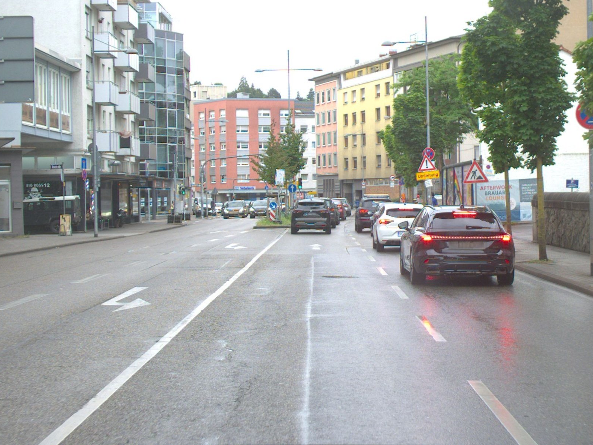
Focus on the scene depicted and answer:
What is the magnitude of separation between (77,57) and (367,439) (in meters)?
64.1

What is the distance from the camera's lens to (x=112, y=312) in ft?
57.8

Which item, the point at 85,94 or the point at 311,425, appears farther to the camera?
the point at 85,94

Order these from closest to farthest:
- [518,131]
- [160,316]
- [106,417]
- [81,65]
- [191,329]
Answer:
[106,417] < [191,329] < [160,316] < [518,131] < [81,65]

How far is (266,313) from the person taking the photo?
17655 millimetres

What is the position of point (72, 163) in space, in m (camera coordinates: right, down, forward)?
(-12.42, -3.27, 70.74)

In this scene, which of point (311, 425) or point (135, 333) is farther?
point (135, 333)

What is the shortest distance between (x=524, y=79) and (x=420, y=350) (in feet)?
54.2

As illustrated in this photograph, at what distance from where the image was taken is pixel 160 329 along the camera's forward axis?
15.3m

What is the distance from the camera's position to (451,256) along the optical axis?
22131mm

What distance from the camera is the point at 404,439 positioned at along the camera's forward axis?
8.48 m

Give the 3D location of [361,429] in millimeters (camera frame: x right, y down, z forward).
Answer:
(447, 1418, 8780)

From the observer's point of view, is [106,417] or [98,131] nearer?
[106,417]

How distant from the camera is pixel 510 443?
8393mm

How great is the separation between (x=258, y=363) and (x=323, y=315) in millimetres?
5149

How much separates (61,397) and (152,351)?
2965 millimetres

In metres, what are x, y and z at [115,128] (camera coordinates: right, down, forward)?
(-11.09, -5.73, 77.79)

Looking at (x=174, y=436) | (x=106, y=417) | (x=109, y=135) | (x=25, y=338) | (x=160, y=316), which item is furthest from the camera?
(x=109, y=135)

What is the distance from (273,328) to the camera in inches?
613

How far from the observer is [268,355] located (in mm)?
12977

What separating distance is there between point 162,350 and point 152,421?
4.20 m

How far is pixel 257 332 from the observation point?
1506 centimetres

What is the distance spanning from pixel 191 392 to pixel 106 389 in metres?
0.69
